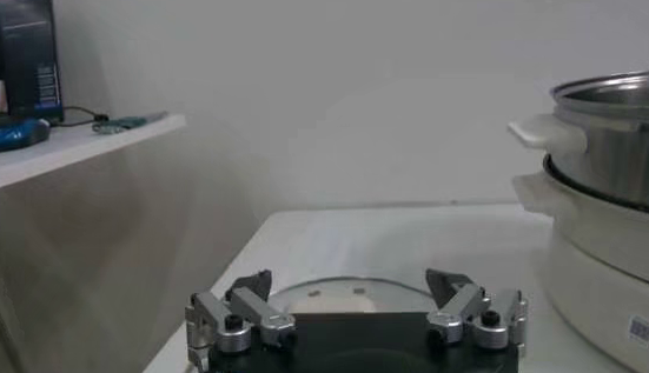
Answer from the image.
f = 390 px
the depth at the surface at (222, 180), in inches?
31.0
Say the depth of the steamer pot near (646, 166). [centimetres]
26.0
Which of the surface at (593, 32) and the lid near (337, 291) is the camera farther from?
surface at (593, 32)
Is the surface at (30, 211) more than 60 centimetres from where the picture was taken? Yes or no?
yes
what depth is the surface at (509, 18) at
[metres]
0.584
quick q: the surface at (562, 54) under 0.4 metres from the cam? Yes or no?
no
